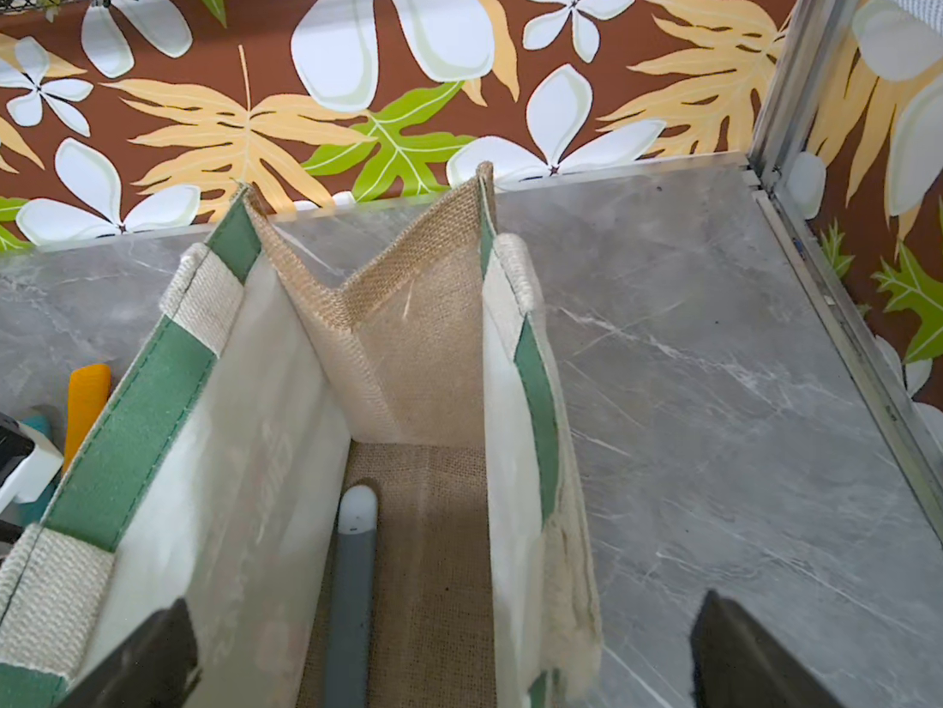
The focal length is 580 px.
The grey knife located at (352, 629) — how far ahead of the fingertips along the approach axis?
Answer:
Around 18.1 cm to go.
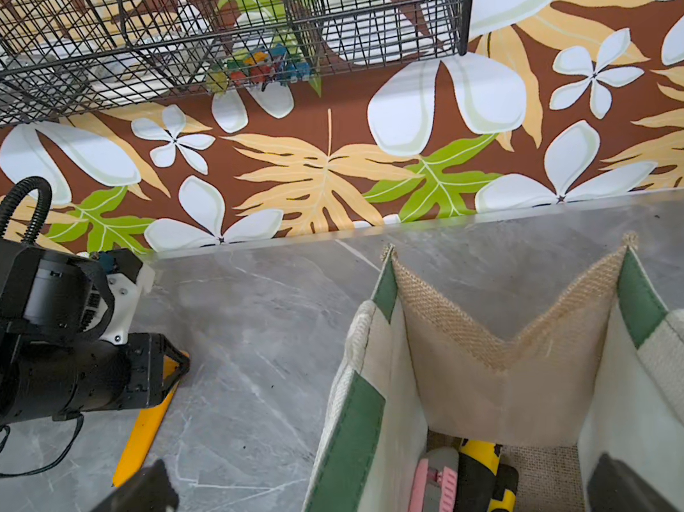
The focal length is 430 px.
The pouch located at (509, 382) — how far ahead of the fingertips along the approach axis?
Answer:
Around 11.9 cm to go.
